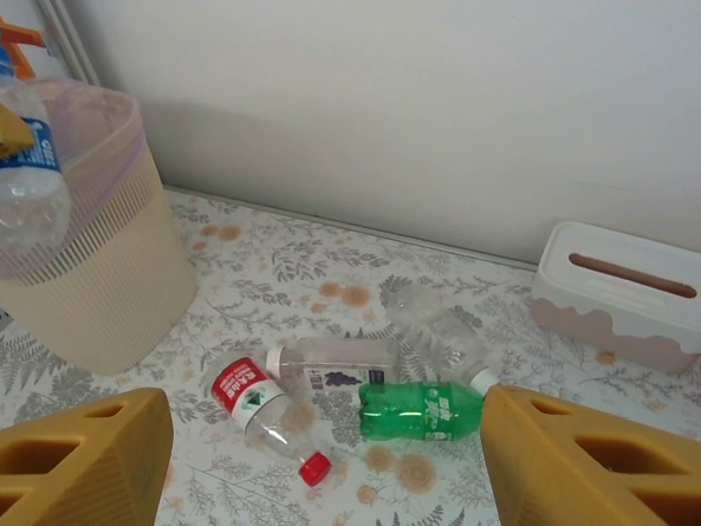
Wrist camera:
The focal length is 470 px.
Query: Which horizontal direction in the camera image points from the red-labelled bottle near (254, 400) toward the green bottle near (423, 410): right or left?
Result: right
Query: Would the left-right distance between the green bottle near (423, 410) and the red-labelled bottle near (254, 400) start shrinking if the green bottle near (423, 410) rolled toward the right of the picture?
Result: no
